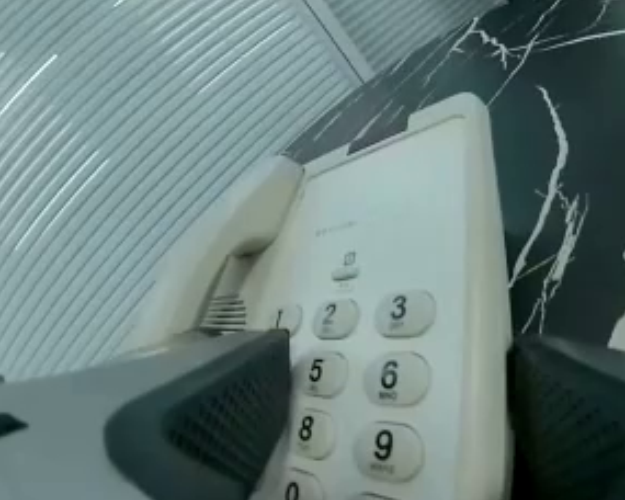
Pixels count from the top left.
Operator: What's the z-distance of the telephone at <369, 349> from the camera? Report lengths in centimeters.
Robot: 10.1 centimetres
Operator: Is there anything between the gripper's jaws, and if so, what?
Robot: A white telephone, between the open jaws
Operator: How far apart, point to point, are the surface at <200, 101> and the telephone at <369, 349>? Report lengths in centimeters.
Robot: 57.4 centimetres
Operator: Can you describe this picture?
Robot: A close-up from a gripper with two dark-padded jaws shows a white push-button desk phone on a dark surface with white veins, next to a ribbed, pale grey surface.
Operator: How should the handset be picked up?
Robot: Grip it around the middle of its handle and lift it gently so the base doesn't get dragged along.
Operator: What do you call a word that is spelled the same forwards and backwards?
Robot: A palindrome
